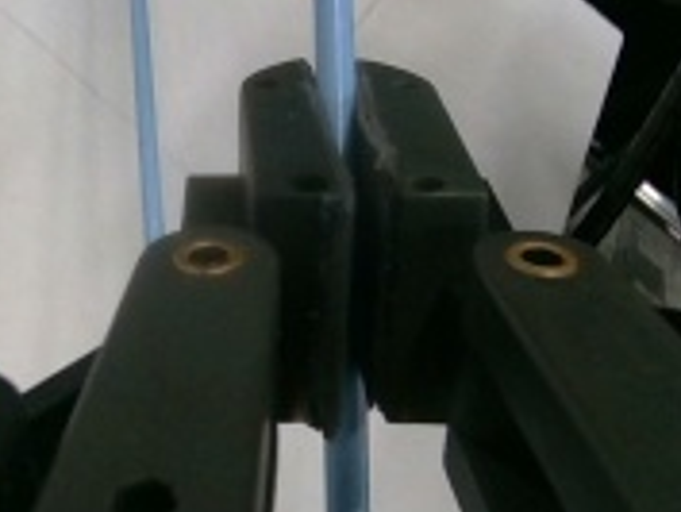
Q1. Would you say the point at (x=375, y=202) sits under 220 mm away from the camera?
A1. Yes.

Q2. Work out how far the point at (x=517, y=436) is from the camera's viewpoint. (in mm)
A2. 80

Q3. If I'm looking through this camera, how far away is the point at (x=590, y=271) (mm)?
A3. 80

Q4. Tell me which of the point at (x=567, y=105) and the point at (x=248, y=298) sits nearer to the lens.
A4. point at (x=248, y=298)

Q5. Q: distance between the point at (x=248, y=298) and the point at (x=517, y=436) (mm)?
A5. 29

